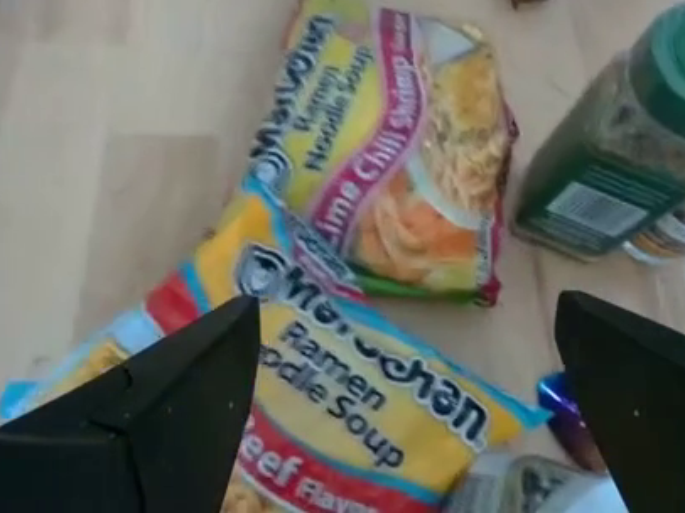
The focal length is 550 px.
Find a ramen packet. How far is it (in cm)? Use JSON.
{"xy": [388, 132], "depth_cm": 21.6}
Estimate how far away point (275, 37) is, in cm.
27.3
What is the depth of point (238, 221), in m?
0.179
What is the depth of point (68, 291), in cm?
21.1
